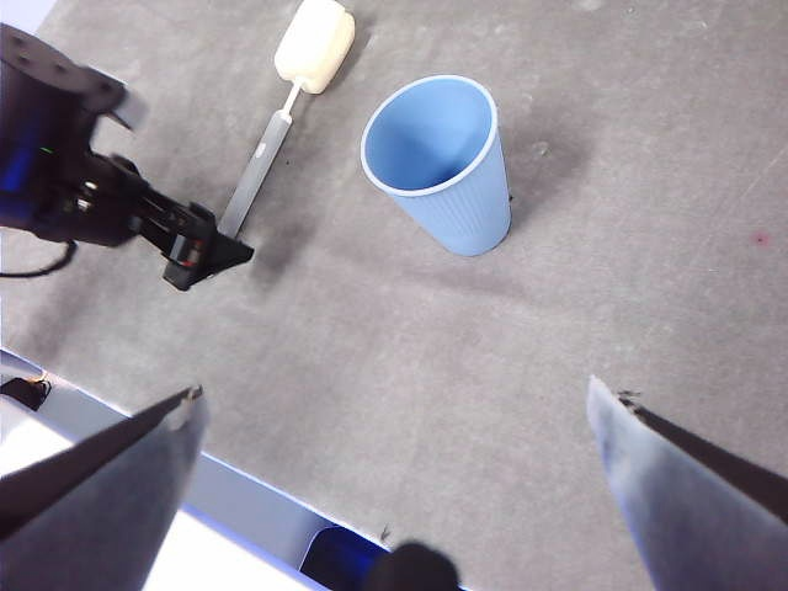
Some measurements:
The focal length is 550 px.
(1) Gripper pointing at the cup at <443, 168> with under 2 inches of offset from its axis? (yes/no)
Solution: Yes
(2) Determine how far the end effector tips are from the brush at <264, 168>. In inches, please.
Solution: 16.6 inches
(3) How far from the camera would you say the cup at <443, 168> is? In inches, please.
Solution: 15.8 inches
